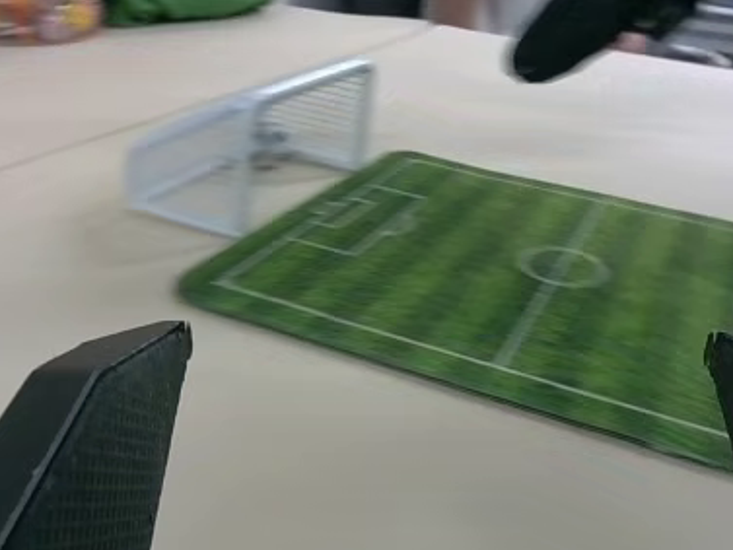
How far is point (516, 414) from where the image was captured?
0.697ft

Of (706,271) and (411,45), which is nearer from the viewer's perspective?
(706,271)

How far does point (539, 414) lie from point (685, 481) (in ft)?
0.138

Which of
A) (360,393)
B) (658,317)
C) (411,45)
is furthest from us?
(411,45)

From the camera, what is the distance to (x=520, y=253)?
1.016 ft

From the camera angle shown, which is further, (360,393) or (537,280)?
(537,280)

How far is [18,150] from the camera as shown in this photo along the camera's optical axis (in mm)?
392

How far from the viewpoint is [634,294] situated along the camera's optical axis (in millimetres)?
281

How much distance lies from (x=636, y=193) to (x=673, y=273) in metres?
0.096

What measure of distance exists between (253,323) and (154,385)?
16.4cm

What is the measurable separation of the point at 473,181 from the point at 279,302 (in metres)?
0.160

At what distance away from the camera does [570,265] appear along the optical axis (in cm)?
30.2

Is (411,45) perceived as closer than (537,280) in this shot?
No

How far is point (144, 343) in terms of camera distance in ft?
0.283

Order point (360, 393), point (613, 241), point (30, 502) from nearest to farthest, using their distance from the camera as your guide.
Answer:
point (30, 502) < point (360, 393) < point (613, 241)

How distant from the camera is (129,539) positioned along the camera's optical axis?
0.078 metres

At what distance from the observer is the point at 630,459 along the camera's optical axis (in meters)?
0.196

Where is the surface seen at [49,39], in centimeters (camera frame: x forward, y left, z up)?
(63.8, 25.8, 19.2)

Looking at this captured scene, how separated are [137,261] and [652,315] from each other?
187 mm

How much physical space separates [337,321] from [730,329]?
136 millimetres

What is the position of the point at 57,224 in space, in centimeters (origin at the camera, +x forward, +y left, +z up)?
(31.3, 12.4, 2.0)

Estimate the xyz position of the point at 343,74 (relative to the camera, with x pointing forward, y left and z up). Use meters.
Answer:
(0.357, 0.011, 0.092)

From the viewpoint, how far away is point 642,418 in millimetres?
210
